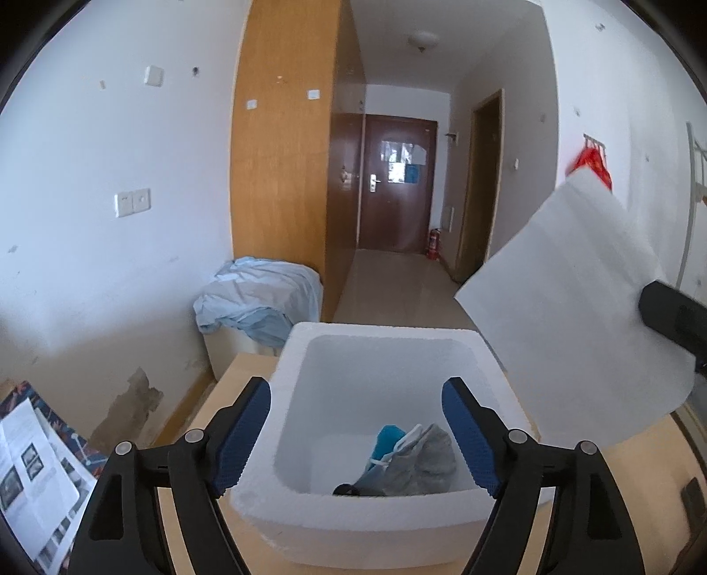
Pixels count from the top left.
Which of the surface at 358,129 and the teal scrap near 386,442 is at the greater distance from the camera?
Farther: the surface at 358,129
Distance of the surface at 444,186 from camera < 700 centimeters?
Yes.
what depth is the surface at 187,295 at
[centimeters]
110.5 centimeters from the camera.
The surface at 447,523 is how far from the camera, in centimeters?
Its depth is about 8.9 centimeters.
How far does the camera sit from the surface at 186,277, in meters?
Roughly 1.084 meters.
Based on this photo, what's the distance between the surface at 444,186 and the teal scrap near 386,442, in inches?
Around 152.5 inches.
